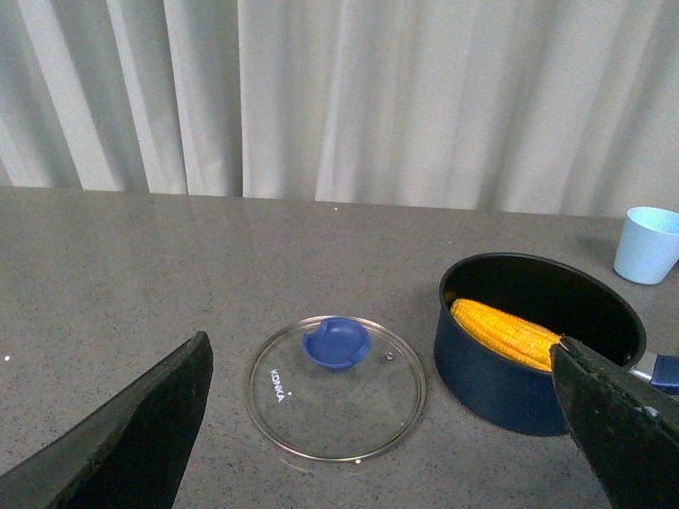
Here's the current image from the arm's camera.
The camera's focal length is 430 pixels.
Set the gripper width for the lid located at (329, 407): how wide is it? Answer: 0.163 m
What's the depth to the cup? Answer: 0.534 m
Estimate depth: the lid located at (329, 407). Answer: 0.376 m
